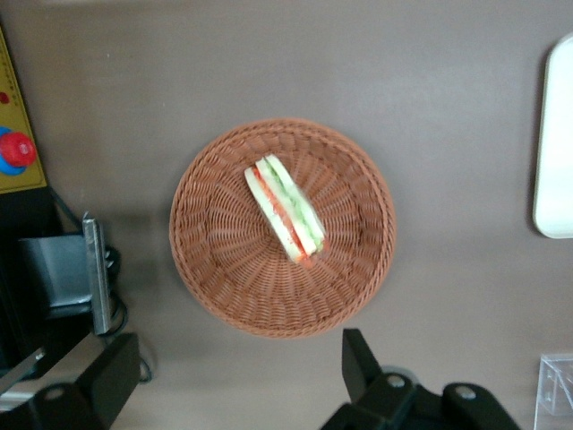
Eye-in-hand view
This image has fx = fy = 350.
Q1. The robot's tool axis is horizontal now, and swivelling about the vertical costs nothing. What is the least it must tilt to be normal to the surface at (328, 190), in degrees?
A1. 82

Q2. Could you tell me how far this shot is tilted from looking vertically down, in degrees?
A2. 11

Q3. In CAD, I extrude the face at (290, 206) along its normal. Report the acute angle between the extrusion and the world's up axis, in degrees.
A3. 41

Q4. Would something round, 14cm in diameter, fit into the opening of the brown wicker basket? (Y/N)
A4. Y

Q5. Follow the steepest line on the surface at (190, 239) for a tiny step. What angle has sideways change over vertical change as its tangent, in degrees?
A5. 32

